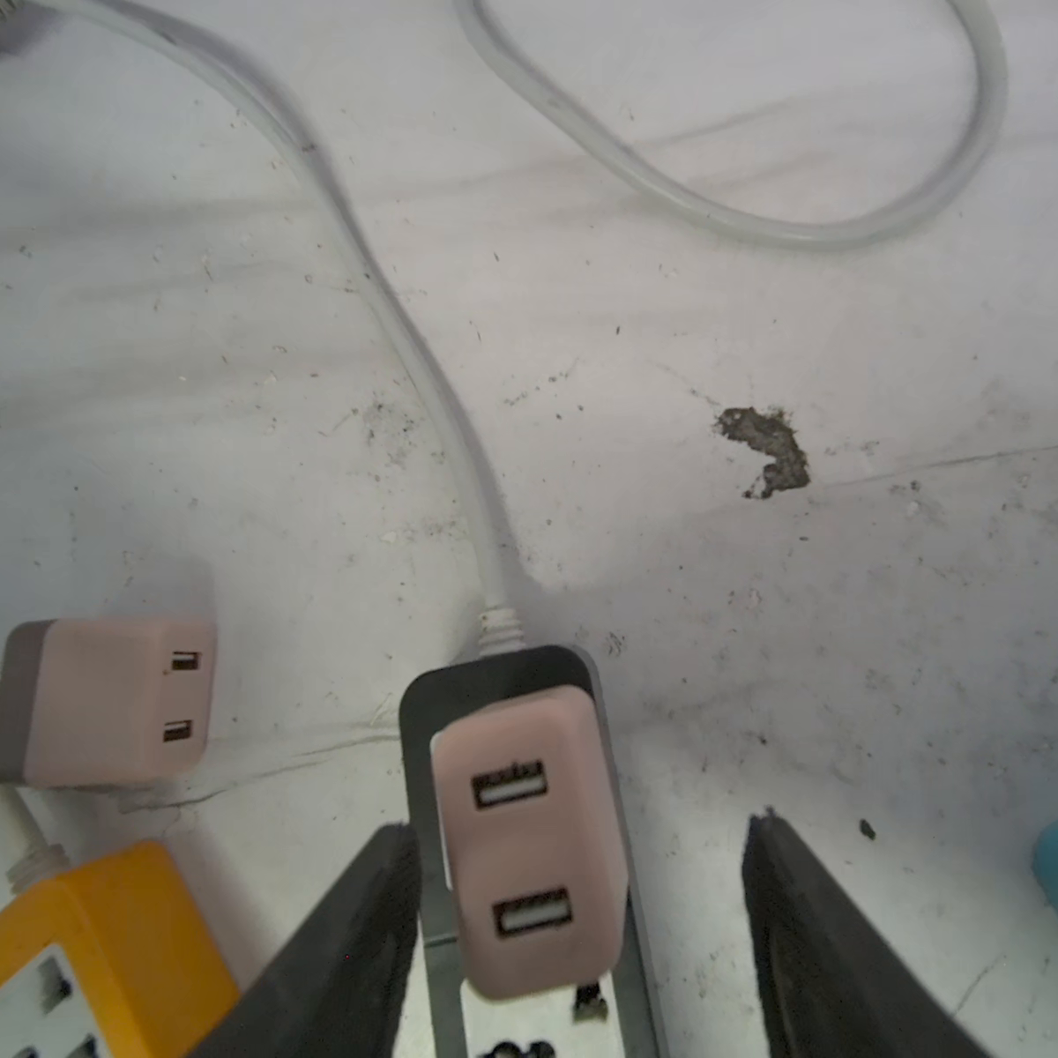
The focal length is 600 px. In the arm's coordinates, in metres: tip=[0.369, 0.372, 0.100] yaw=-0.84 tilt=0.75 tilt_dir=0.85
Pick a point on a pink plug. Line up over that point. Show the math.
Pink plug: pixel (526, 851)
Going straight down, the gripper lands at: (569, 850)
Error right in the image ~ -0.007 m
Error up in the image ~ 0.000 m
Image right, in the arm's axes = (cos(yaw), sin(yaw)) = (cos(-0.84), sin(-0.84)) = (0.667, -0.745)
Image up, in the arm's axes = (-sin(yaw), cos(yaw)) = (0.745, 0.667)
Move = error right * image right + error up * image up = -0.007 * (0.667, -0.745) + 0.000 * (0.745, 0.667) = (-0.005, 0.005) m
New position = tip + move = (0.369, 0.372) + (-0.005, 0.005) = (0.364, 0.377) m
Distance to move = sqrt((-0.005)**2 + 0.005**2) = 0.007 m
Lined up already (within 0.02 m)? 0.007 < 0.02, so yes
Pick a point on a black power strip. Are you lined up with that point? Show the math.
Black power strip: pixel (508, 665)
Going straight down, the gripper lands at: (569, 850)
Error right in the image ~ -0.020 m
Error up in the image ~ 0.029 m
Image right, in the arm's axes = (cos(yaw), sin(yaw)) = (cos(-0.84), sin(-0.84)) = (0.667, -0.745)
Image up, in the arm's axes = (-sin(yaw), cos(yaw)) = (0.745, 0.667)
Move = error right * image right + error up * image up = -0.020 * (0.667, -0.745) + 0.029 * (0.745, 0.667) = (0.008, 0.034) m
New position = tip + move = (0.369, 0.372) + (0.008, 0.034) = (0.377, 0.406) m
Distance to move = sqrt(0.008**2 + 0.034**2) = 0.035 m
Lined up (within 0.02 m)? 0.035 >= 0.02, so no
